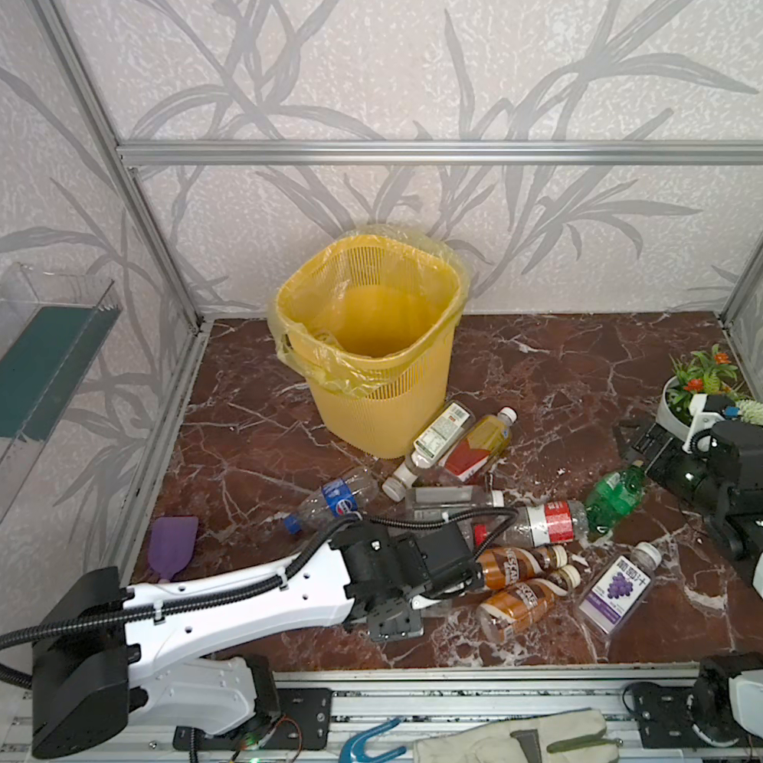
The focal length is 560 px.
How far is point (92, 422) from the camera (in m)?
0.929
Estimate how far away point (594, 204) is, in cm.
106.6
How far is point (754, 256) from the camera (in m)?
1.135
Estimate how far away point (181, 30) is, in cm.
83.0
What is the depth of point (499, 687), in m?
0.787
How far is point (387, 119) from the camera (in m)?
0.936
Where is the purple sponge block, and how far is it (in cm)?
(170, 538), 91.2 cm
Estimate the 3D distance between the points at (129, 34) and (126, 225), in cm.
32.2
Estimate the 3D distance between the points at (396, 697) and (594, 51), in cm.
98.7
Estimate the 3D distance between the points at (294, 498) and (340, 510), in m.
0.099
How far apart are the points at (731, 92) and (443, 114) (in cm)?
46.4
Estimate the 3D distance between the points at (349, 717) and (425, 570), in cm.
34.3
